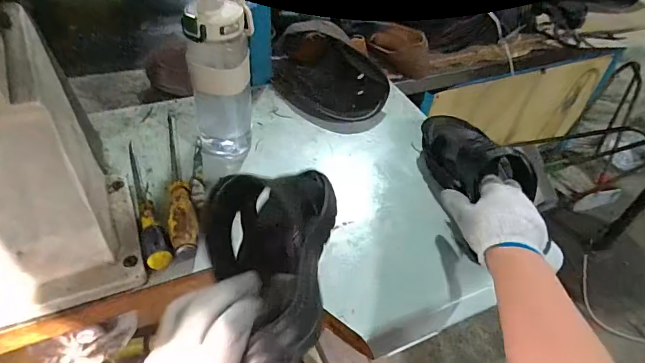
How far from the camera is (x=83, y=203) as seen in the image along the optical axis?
435 millimetres

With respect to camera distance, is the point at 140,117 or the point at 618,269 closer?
the point at 140,117

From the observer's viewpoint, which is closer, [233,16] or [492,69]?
[233,16]

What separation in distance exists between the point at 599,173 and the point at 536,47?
1073 mm

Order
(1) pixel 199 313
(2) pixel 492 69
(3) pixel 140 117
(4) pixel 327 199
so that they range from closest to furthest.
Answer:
(1) pixel 199 313, (4) pixel 327 199, (3) pixel 140 117, (2) pixel 492 69

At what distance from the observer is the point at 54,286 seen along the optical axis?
1.436ft

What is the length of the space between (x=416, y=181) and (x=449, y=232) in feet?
0.347

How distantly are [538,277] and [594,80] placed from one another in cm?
177.9

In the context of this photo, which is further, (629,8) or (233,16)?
(629,8)

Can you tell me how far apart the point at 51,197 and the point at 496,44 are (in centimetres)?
101.4

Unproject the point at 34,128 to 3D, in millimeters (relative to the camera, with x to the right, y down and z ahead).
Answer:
(-274, -51, 398)

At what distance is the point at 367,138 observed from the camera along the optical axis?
70.8cm

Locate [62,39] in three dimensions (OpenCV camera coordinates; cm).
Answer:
(-82.1, -44.9, 132.1)

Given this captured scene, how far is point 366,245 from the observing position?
542 mm

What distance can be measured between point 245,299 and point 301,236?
0.089m

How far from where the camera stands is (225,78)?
1.836 ft

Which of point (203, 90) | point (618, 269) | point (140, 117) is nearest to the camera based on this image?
point (203, 90)

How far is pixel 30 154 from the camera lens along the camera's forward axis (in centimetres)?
40.6

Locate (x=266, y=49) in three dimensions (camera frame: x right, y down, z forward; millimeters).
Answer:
(-104, -246, 777)

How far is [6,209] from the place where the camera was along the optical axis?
414 millimetres

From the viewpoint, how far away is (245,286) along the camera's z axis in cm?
31.5

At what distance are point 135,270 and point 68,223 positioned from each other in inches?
3.41

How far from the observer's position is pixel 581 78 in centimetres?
178.2
